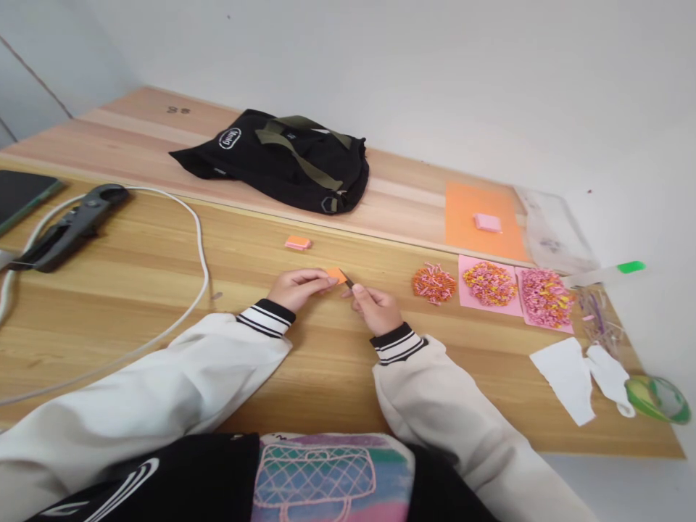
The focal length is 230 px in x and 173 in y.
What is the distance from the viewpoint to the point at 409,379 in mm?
257

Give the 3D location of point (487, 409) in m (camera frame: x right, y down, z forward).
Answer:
(0.166, 0.235, 0.249)

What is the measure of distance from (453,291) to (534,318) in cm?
17.2

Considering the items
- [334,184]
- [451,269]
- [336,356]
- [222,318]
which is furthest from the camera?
[334,184]

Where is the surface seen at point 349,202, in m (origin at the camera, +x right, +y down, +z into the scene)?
(0.005, -0.156, 0.470)

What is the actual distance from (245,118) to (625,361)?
3.172 feet

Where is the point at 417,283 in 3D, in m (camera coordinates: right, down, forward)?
(0.124, 0.053, 0.392)

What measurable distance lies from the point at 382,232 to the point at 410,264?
10.2cm

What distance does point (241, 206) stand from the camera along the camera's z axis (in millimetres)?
437

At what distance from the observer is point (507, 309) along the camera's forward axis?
1.272ft

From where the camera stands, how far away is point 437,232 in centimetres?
47.7

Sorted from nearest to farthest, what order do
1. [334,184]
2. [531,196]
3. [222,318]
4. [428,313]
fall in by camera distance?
[222,318], [428,313], [334,184], [531,196]

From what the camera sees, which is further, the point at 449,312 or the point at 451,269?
the point at 451,269

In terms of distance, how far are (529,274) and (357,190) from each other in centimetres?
43.2

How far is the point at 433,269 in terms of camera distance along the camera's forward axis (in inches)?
16.26

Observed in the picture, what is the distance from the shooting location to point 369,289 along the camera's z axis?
31.9 cm

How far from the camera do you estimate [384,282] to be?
393 mm

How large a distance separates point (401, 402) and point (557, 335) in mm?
350

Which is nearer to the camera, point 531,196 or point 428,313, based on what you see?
point 428,313

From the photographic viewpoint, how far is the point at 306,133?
20.74 inches

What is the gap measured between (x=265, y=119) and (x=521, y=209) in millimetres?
667

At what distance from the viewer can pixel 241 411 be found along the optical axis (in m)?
0.279
